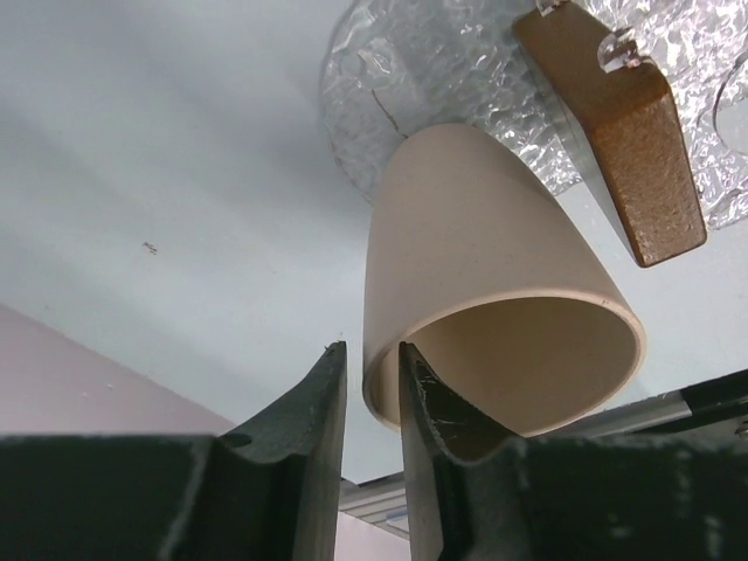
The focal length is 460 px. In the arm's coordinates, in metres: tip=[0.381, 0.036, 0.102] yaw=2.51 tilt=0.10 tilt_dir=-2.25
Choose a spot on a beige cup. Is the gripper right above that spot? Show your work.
Beige cup: pixel (484, 277)
Going straight down, the gripper lands at: (372, 338)
Gap right in the picture ≈ 0.026 m
Gap up in the picture ≈ 0.045 m
Picture right, in the arm's axes = (cos(yaw), sin(yaw)) = (cos(2.51), sin(2.51)) = (-0.807, 0.590)
Picture up, in the arm's axes = (-sin(yaw), cos(yaw)) = (-0.590, -0.807)
Move = gap right × picture right + gap up × picture up = 0.026 × (-0.807, 0.590) + 0.045 × (-0.590, -0.807) = (-0.048, -0.021) m
Goal = tip + move = (0.381, 0.036) + (-0.048, -0.021) = (0.333, 0.015) m
Distance to move = √((-0.048)² + (-0.021)²) = 0.052 m
Lined up (within 0.02 m)? 0.052 ≥ 0.02, so no
